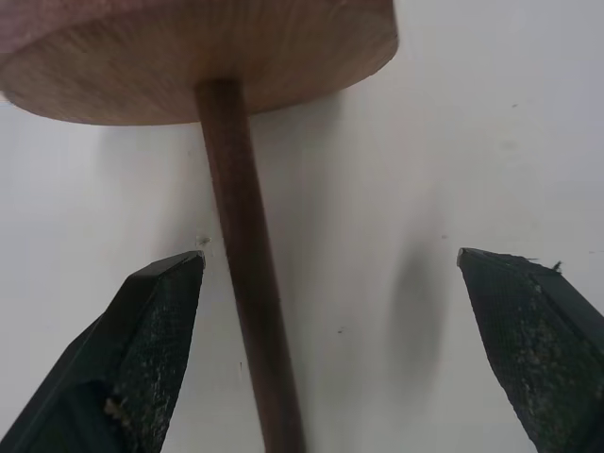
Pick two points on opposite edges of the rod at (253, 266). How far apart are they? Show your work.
Actual size: about 1.1 cm
Endpoints: (229, 271), (272, 263)
Size in the image = sqrt((272 - 229)^2 + (271 - 263)^2) = 44 px
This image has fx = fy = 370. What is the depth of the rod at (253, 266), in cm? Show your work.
Depth = focal length * actual size / size in the image = 370 * 1.1 / 44 = 9.3 cm
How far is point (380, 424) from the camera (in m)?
0.117
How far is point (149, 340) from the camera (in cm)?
6.8
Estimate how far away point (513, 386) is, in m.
0.077
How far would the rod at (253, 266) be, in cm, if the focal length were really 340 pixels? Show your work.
Depth = focal length * actual size / size in the image = 340 * 1.1 / 44 = 8.5 cm
